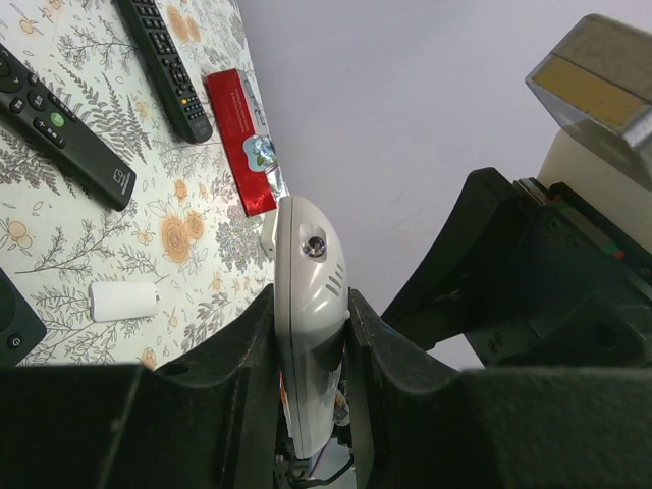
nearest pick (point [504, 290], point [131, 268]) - point [504, 290]
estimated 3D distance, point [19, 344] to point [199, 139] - 26.0 centimeters
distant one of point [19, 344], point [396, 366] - point [19, 344]
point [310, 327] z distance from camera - 11.0 centimeters
